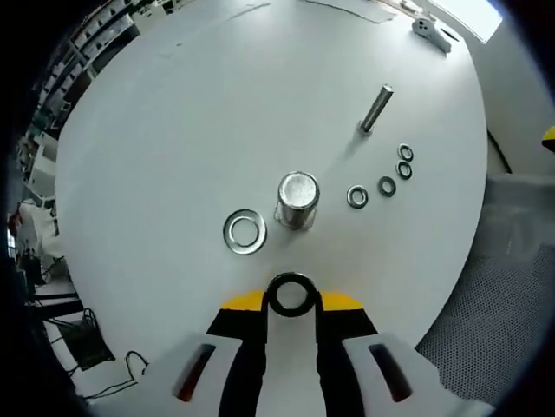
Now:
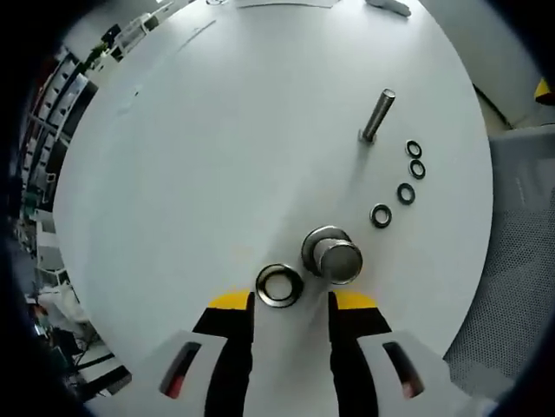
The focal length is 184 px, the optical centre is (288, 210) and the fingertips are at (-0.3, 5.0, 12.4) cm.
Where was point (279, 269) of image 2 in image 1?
[249, 215]
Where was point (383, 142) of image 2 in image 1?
[378, 138]
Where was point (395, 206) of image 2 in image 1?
[373, 193]
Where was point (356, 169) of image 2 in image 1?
[347, 151]
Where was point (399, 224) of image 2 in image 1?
[373, 210]
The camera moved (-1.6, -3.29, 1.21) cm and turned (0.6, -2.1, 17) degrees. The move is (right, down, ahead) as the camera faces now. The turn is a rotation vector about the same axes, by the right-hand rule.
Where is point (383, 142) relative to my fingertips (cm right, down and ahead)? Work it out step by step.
In image 1: (378, 138)
Lens distortion: too large to triangulate
Depth ≈ 14.6 cm
Right of the camera ≈ 8.9 cm
Down from the camera ≈ -6.4 cm
From the fingertips = (right, down, depth) - fingertips = (8.9, -6.4, 14.6) - (-0.3, 5.0, 12.4) = (9.2, -11.4, 2.2) cm
Between the fingers? no
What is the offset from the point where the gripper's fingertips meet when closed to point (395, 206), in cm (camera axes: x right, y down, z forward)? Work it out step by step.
In image 1: (373, 193)
Lens distortion: too large to triangulate
Depth ≈ 13.7 cm
Right of the camera ≈ 9.0 cm
Down from the camera ≈ -0.4 cm
From the fingertips = (right, down, depth) - fingertips = (9.0, -0.4, 13.7) - (-0.3, 5.0, 12.4) = (9.3, -5.4, 1.3) cm
Between the fingers? no
